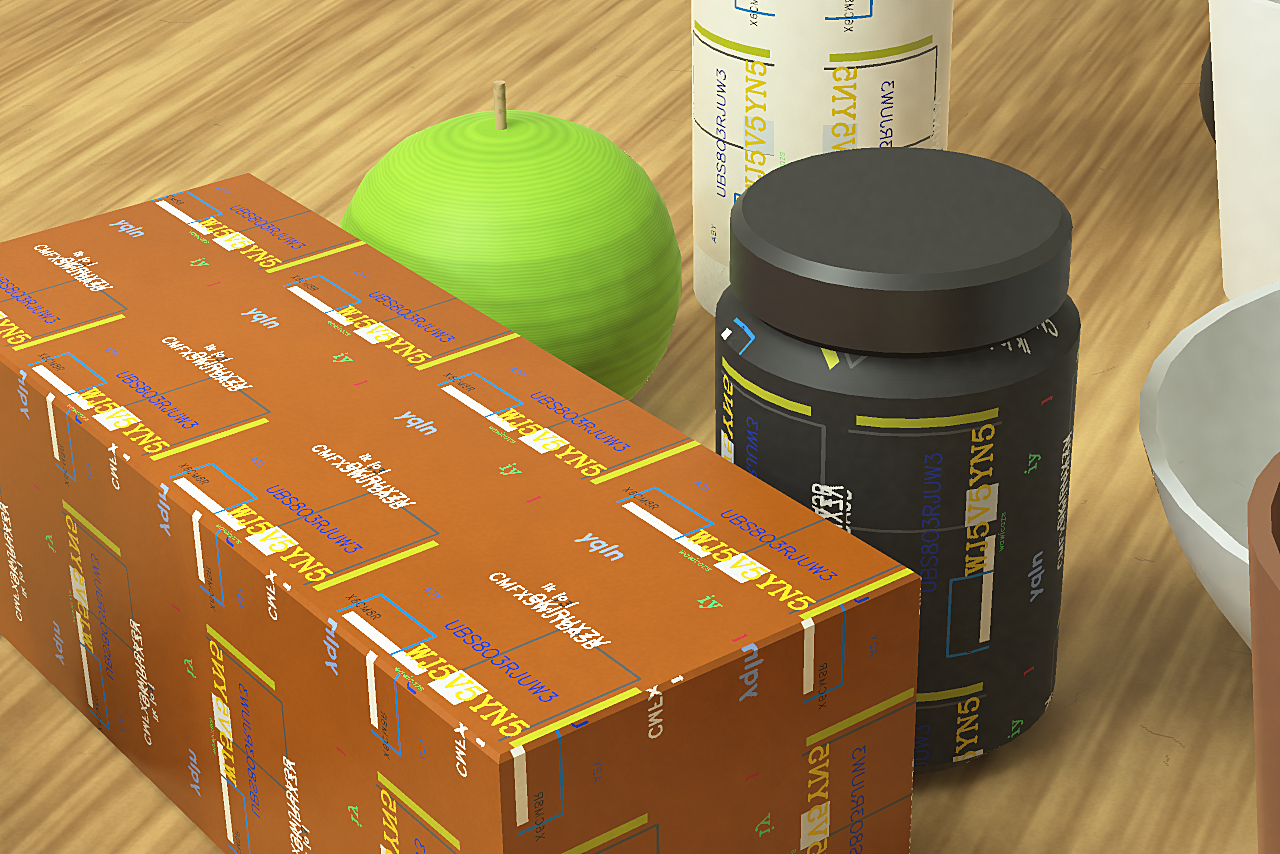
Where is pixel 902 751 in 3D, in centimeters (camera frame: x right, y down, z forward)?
(4.1, 5.0, 40.7)

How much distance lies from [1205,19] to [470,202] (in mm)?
355

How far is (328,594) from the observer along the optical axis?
0.390 meters

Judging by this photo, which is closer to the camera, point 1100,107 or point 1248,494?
point 1248,494

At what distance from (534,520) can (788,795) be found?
0.191 ft

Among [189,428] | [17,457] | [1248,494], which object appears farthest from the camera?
[1248,494]

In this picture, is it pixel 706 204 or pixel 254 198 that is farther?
pixel 706 204

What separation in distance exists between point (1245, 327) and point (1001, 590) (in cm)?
9.9

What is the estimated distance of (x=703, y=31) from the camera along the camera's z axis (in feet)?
1.968

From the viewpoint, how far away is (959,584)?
0.440 metres

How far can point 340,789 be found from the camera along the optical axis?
398mm

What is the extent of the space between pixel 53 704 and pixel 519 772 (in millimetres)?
161

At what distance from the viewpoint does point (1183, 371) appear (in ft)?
1.617

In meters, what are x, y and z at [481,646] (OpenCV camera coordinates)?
(-0.023, 0.032, 0.377)

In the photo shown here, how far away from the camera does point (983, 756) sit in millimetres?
469

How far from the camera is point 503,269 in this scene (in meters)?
0.531

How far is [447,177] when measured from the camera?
1.768 feet
